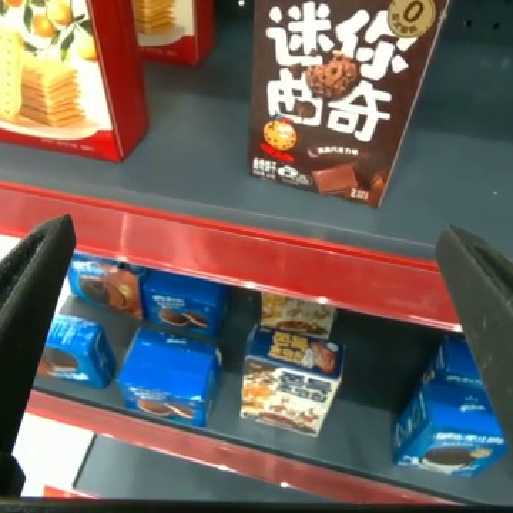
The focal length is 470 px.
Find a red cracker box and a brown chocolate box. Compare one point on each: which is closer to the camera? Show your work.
Red cracker box: at (4, 70), depth ≈ 28.1 cm
Brown chocolate box: at (342, 50), depth ≈ 22.5 cm
Depths: 22.5 < 28.1
Closer to the camera: brown chocolate box
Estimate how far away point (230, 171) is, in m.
0.305
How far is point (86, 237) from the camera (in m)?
0.311
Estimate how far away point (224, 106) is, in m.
0.353
